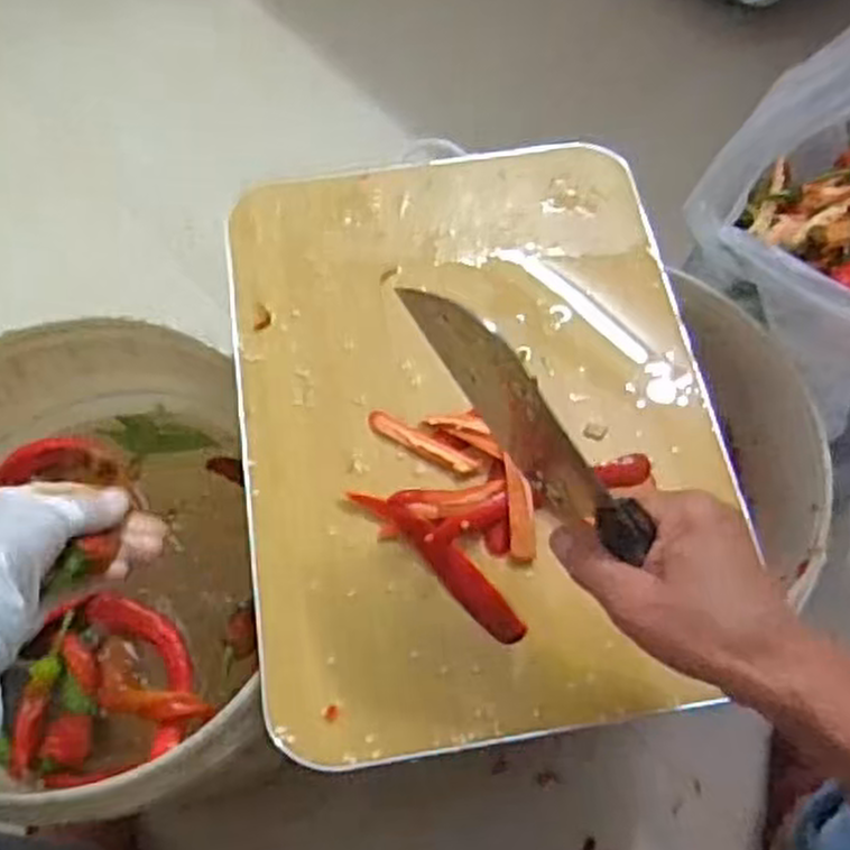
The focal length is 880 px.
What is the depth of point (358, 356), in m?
0.548
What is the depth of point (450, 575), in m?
0.492
